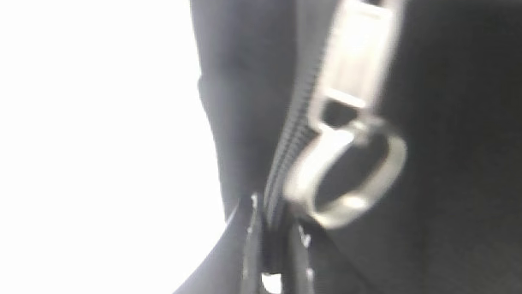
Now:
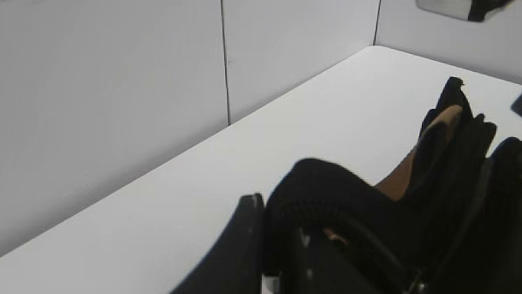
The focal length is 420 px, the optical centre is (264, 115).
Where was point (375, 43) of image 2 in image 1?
out of view
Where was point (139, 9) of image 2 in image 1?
out of view
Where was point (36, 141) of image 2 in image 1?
out of view
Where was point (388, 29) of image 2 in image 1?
out of view
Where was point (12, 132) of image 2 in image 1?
out of view
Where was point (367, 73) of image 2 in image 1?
out of view
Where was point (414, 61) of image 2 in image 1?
out of view
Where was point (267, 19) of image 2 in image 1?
out of view
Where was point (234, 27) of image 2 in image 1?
out of view
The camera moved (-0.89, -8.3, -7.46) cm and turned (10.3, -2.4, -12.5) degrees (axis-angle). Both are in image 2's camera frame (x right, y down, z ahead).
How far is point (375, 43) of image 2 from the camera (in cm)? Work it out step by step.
Match in image 1: out of view, so can't triangulate
Depth ~ 93.2 cm
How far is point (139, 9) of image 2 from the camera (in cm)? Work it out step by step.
Match in image 1: out of view, so can't triangulate
Depth ~ 46.1 cm
